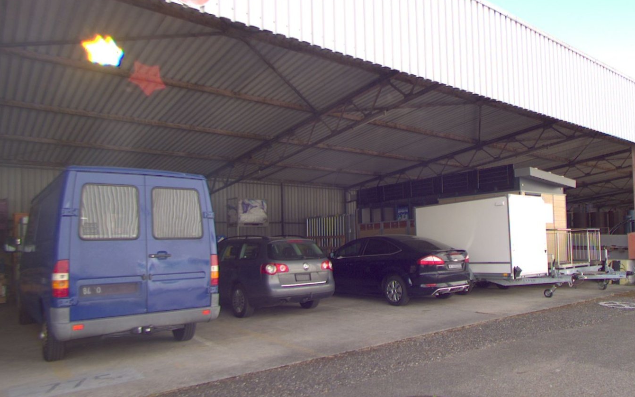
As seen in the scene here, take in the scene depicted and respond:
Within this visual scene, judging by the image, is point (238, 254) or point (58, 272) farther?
point (238, 254)

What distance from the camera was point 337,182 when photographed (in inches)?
950

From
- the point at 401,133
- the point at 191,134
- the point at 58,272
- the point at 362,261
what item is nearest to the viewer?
the point at 58,272

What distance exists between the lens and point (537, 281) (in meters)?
10.4

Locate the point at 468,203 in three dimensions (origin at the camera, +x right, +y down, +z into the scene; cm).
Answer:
(382, 12, 1158)

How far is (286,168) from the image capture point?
2040cm

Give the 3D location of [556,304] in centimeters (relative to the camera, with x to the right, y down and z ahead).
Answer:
(486, 206, 911)

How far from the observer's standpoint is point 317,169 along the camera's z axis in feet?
69.0

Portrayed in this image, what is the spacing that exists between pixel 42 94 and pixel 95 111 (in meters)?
1.32

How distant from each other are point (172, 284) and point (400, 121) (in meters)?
10.8

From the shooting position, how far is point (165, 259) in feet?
19.6

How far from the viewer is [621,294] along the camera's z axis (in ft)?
34.2

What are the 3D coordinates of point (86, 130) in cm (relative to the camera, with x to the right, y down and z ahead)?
(-659, -187, 1423)

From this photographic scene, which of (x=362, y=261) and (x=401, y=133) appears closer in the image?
(x=362, y=261)

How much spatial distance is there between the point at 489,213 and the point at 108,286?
8.54 meters

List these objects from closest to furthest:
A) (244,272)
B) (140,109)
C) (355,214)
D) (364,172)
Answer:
1. (244,272)
2. (140,109)
3. (355,214)
4. (364,172)

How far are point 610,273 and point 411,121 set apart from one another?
7.25 metres

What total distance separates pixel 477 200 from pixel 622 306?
12.8ft

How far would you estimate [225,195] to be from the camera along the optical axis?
68.5 ft

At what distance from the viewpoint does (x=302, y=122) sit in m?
14.0

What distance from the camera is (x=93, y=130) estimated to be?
14343 millimetres

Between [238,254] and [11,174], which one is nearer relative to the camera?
[238,254]

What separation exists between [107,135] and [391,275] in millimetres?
9777
